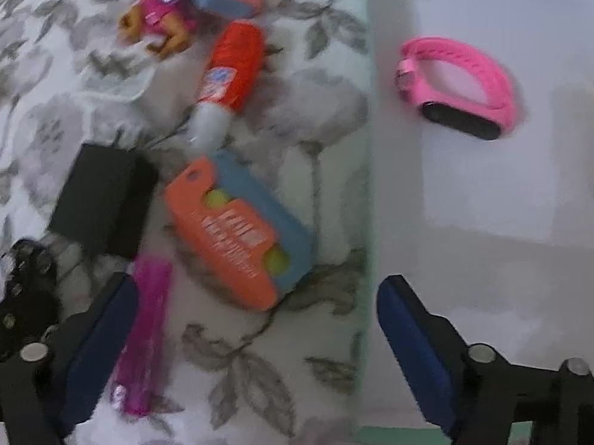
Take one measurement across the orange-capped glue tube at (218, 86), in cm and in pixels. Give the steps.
Real size ≈ 2.5 cm
Edges: (202, 79), (247, 98)
Apparent size = sqrt((247 - 202)^2 + (98 - 79)^2) = 49 px
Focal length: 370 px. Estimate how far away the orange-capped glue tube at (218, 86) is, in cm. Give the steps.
Distance from the camera = focal length * real size / apparent size = 370 * 2.5 / 49 = 18.9 cm
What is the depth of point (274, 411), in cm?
14.4
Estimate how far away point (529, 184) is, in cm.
15.2
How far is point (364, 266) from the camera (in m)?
0.16
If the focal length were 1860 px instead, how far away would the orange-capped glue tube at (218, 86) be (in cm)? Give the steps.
Distance from the camera = focal length * real size / apparent size = 1860 * 2.5 / 49 = 94.9 cm
